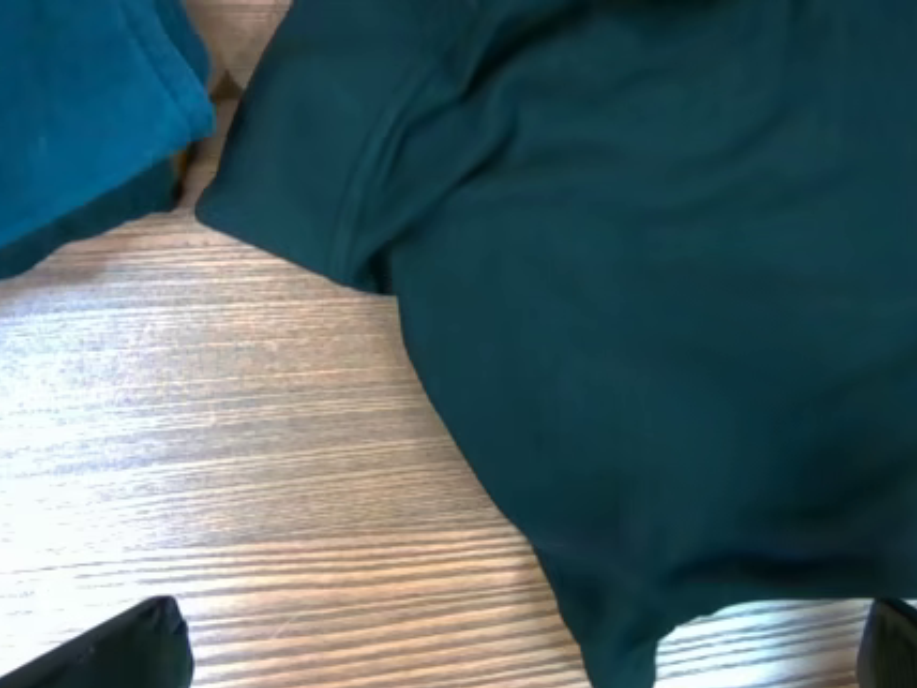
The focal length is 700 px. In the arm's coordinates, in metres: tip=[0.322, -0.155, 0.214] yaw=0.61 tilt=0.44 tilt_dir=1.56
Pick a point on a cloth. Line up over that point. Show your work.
Cloth: pixel (783, 243)
Spot straight below the gripper: (394, 412)
Error right in the image ~ 0.194 m
Error up in the image ~ 0.082 m
Image right, in the arm's axes = (cos(yaw), sin(yaw)) = (cos(0.61), sin(0.61)) = (0.820, 0.573)
Image up, in the arm's axes = (-sin(yaw), cos(yaw)) = (-0.573, 0.820)
Move = error right * image right + error up * image up = 0.194 * (0.820, 0.573) + 0.082 * (-0.573, 0.820) = (0.112, 0.178) m
New position = tip + move = (0.322, -0.155) + (0.112, 0.178) = (0.434, 0.023) m
Length of the move = sqrt(0.112**2 + 0.178**2) = 0.210 m
Lined up before the move (within 0.02 m)? 0.210 >= 0.02, so no
